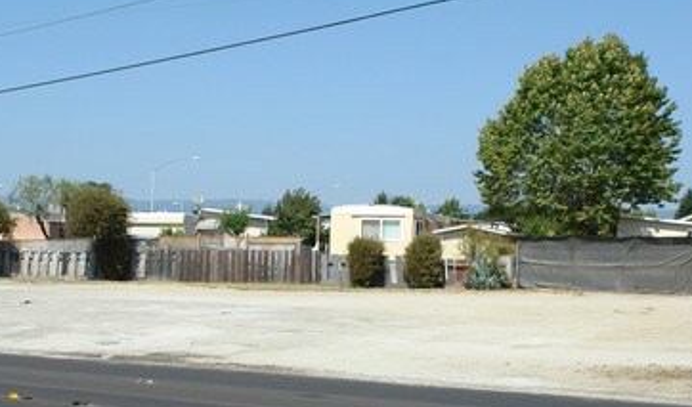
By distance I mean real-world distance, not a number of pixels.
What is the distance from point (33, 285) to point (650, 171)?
3045 centimetres

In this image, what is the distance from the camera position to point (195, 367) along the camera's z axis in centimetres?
2108

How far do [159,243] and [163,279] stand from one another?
2.18m

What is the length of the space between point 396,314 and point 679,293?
14.2m

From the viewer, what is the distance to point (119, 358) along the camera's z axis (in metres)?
22.8

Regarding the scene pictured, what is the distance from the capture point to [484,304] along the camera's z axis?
36511 mm

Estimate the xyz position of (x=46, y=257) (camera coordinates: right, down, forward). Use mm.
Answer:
(-14864, 2640, 54025)

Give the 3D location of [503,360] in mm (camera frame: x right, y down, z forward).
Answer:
(3038, 3031, 21447)

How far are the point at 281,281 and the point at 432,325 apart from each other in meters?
22.0

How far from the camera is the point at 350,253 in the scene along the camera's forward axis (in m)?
47.1

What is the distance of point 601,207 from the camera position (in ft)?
184

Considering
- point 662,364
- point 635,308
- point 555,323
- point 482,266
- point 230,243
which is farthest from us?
point 230,243

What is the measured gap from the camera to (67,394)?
14.9 meters

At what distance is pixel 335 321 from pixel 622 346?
8.82m

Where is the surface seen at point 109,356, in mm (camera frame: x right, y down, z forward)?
(-5008, 3240, 23055)

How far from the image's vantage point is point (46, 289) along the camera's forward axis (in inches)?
1742

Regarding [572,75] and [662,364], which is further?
[572,75]

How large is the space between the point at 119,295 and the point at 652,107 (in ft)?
95.9

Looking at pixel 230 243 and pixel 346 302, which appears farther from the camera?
pixel 230 243

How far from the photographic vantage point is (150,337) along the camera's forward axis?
87.3 feet

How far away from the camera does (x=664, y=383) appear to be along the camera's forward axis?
18066 millimetres

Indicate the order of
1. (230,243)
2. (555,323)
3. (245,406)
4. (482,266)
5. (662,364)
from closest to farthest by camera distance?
(245,406)
(662,364)
(555,323)
(482,266)
(230,243)
